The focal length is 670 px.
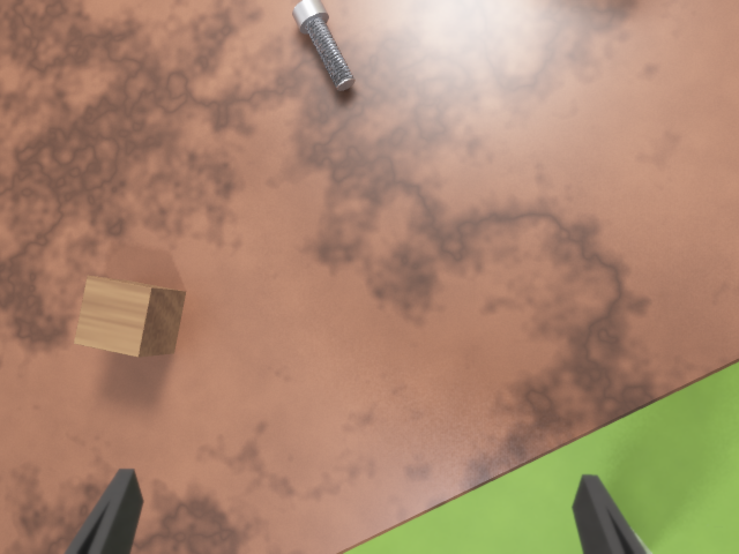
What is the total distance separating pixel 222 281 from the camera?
39.1 cm

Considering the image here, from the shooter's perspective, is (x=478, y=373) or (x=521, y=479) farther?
(x=521, y=479)

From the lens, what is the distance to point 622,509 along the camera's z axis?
1.113 meters

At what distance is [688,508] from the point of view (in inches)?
43.26

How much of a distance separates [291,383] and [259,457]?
0.151ft

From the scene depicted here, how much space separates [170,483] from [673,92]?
0.355 m

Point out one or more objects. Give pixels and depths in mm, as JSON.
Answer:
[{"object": "block", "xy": [129, 317], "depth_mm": 349}, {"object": "bolt", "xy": [323, 40], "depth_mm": 377}]

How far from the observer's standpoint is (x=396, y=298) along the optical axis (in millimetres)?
376

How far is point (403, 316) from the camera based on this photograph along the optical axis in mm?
374

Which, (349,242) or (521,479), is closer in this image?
(349,242)

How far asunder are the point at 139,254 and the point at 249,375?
100 millimetres

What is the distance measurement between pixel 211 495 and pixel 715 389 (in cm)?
97.5

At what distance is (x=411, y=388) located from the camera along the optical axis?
371mm

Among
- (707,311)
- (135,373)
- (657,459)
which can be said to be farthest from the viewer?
(657,459)

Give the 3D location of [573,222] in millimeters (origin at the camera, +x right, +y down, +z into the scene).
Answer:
(110, -30, 365)

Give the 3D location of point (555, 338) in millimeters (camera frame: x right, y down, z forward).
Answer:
(100, 33, 362)

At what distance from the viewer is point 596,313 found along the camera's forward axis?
36.0 centimetres

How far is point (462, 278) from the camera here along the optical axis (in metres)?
0.371
